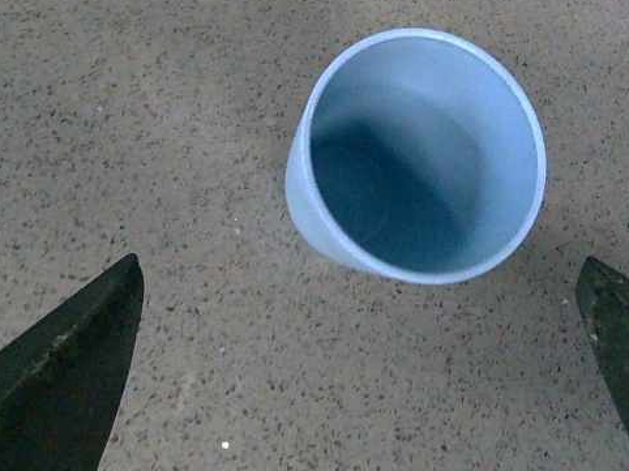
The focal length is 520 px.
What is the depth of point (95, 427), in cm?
8.3
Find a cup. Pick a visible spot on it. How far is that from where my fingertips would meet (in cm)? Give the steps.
Where the fingertips would meet: pixel (353, 275), depth ≈ 10.2 cm
Cup: pixel (416, 171), depth ≈ 22.9 cm
Forward = object depth − fingertip depth = 22.9 − 10.2 = 12.7 cm
Right of the fingertips ≈ 3.9 cm
Down from the fingertips ≈ -1.9 cm
Straight-line distance = √(forward² + right² + down²) = √(12.7² + 3.9² + (-1.9)²) = 13.4 cm
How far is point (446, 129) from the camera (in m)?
0.197
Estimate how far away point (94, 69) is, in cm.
24.1
